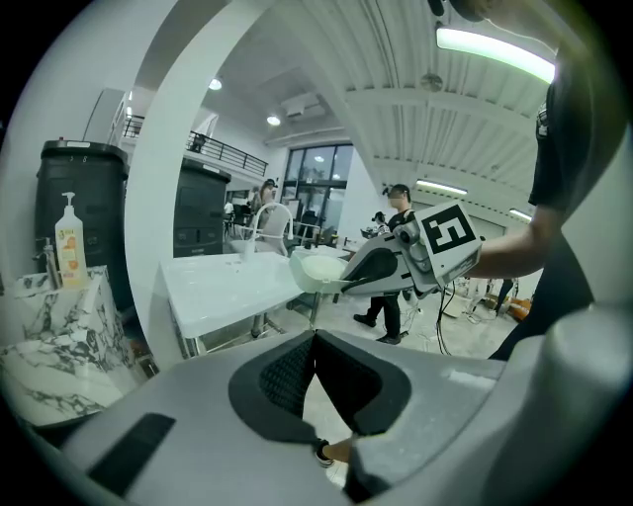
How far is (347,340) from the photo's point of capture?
8.8 cm

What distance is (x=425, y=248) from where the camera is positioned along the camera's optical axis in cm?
16.9

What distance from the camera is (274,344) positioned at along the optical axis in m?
0.081

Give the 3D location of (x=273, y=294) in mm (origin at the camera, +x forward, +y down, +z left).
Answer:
(517, 147, 154)

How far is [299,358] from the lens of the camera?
0.262ft

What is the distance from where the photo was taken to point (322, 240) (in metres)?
2.974

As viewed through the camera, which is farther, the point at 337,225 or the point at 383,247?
the point at 337,225

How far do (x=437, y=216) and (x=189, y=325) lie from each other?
1.609ft

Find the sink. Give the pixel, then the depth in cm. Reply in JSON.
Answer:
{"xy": [223, 282], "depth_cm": 52.7}

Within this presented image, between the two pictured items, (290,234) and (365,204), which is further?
(365,204)

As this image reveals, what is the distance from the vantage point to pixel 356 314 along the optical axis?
74.37 inches

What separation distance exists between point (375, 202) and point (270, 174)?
5.393 m

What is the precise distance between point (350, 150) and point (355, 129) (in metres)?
4.107

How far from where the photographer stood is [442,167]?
2386 mm

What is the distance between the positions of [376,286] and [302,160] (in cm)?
770.3

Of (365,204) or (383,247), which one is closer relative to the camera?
(383,247)

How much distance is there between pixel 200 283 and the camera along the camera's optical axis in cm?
46.1

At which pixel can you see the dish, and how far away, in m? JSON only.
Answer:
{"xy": [322, 270], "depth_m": 0.223}

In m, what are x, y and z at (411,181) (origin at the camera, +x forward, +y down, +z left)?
(3.662, -2.102, -2.780)
